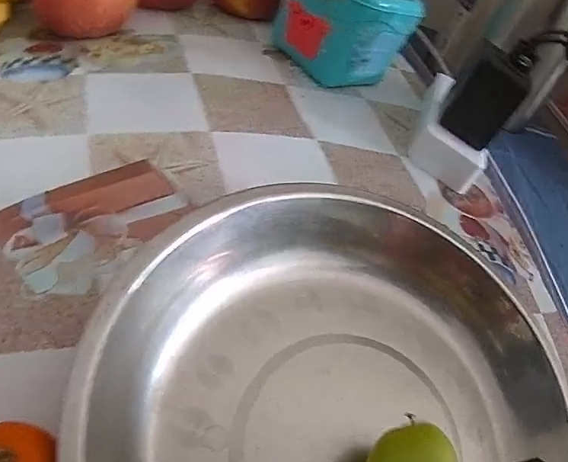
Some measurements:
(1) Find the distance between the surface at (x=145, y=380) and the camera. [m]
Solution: 0.155
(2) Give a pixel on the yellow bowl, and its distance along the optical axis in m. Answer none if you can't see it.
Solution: none
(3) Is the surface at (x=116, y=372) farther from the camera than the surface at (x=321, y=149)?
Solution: No
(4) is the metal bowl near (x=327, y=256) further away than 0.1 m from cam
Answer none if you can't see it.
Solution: Yes
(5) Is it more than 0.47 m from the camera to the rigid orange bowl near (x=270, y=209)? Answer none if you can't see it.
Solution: none
